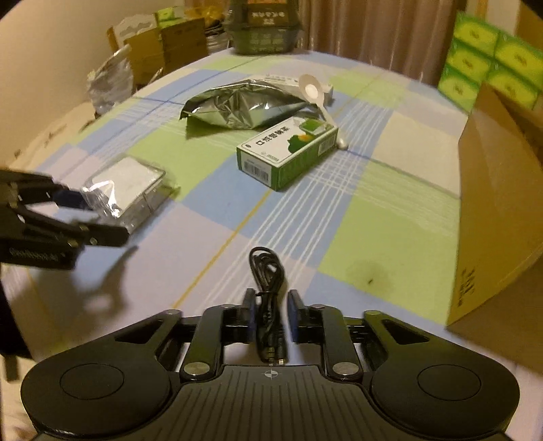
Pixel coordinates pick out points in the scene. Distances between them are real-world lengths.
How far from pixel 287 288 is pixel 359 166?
172mm

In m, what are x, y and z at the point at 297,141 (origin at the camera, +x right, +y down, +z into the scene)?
(0.028, -0.097, 0.250)

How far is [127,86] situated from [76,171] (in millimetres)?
950

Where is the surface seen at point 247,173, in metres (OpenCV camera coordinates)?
(-0.024, -0.065, 0.260)

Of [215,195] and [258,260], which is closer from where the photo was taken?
[258,260]

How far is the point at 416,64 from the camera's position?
39.01 inches

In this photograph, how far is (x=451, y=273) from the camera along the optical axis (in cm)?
18.9

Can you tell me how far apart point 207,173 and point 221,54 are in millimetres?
529

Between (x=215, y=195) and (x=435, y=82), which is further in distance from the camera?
(x=435, y=82)

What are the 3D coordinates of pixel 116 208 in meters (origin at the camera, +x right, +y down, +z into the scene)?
(-0.134, -0.023, 0.192)

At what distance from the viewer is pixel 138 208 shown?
0.685ft

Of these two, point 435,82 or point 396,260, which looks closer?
point 396,260

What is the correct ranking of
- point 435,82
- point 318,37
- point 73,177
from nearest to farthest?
1. point 73,177
2. point 435,82
3. point 318,37

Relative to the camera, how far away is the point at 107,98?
2.853 feet

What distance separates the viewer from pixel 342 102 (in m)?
0.371

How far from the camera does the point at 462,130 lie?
35.2 centimetres

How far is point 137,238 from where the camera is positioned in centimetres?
21.1

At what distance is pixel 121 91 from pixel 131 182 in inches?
42.71

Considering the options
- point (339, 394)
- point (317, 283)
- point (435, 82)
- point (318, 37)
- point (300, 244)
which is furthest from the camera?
point (318, 37)

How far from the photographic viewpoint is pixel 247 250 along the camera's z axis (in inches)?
8.08

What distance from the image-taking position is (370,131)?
1.049ft

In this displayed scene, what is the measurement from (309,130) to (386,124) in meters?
0.158

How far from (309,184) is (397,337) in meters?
0.199
